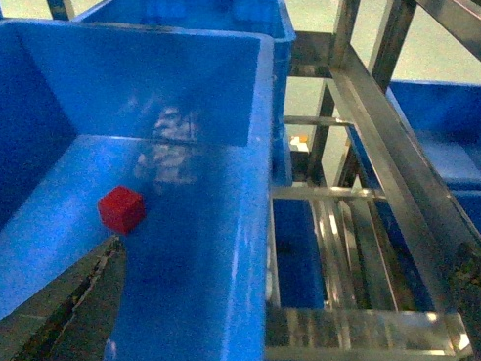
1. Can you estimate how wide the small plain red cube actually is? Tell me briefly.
I'd estimate 53 millimeters.
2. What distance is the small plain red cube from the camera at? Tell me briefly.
I'd say 427 millimeters.
